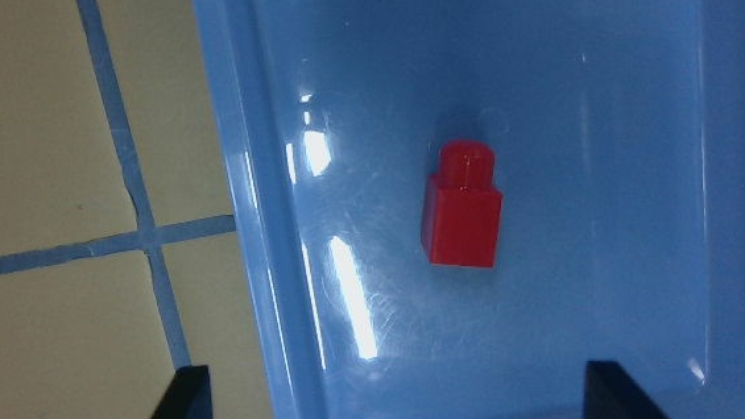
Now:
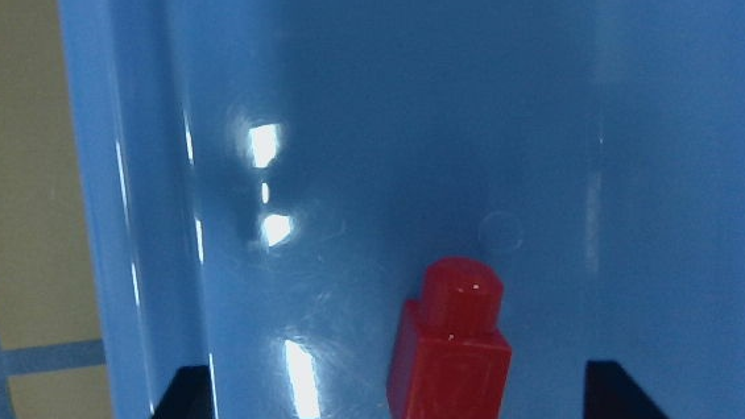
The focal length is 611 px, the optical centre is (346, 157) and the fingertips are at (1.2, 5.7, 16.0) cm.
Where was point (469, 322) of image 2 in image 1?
[471, 179]
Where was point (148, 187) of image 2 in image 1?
[253, 109]
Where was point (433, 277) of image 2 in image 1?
[445, 152]
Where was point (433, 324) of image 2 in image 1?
[447, 183]
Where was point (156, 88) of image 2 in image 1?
[249, 40]
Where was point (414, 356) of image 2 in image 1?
[436, 204]
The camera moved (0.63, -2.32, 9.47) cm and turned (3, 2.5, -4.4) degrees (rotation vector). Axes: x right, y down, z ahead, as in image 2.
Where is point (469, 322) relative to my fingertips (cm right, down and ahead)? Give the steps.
Same point in image 1: (471, 179)
Lens distortion: small
Without the rotation = (471, 179) rotated by (-3, -2.5, 4.4) degrees = (441, 219)
Parallax in y = 219 - 322 = -103 px
Pixels from centre = 219 - 157 = 62 px
Depth = (focal length * move down - pixels from centre * move ahead) / parallax = (611 * (-2.32) - 62 * 9.47) / (-103) = (-1417.52 - 587.14) / (-103) = -2004.66 / (-103) = 19.5 cm
Right of the camera = (x - centre x) * depth / focal length = (469 - 346) * 19.5 / 611 = 3.9 cm
Down from the camera = (y - centre y) * depth / focal length = (322 - 157) * 19.5 / 611 = 5.3 cm
Offset = (right, down, depth) - fingertips = (3.9, 5.3, 19.5) - (1.2, 5.7, 16.0) = (2.7, -0.4, 3.5) cm
If I closed now, would that point be between the fingertips? no
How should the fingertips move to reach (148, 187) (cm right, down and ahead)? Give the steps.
Same point in image 1: (253, 109)
Lens distortion: small
Without the rotation = (253, 109) rotated by (-3, -2.5, 4.4) degrees = (229, 133)
Parallax in x = 229 - 148 = 81 px
Pixels from centre = 229 - 346 = -117 px
Depth = (focal length * move right - pixels from centre * move ahead) / parallax = (611 * 0.63 - (-117) * 9.47) / 81 = (384.93 - (-1107.99)) / 81 = 1492.92 / 81 = 18.4 cm
Right of the camera = (x - centre x) * depth / focal length = (148 - 346) * 18.4 / 611 = -6.0 cm
Down from the camera = (y - centre y) * depth / focal length = (187 - 157) * 18.4 / 611 = 0.9 cm
Offset = (right, down, depth) - fingertips = (-6.0, 0.9, 18.4) - (1.2, 5.7, 16.0) = (-7.2, -4.8, 2.4) cm
If I closed now, would that point be between the fingertips? no
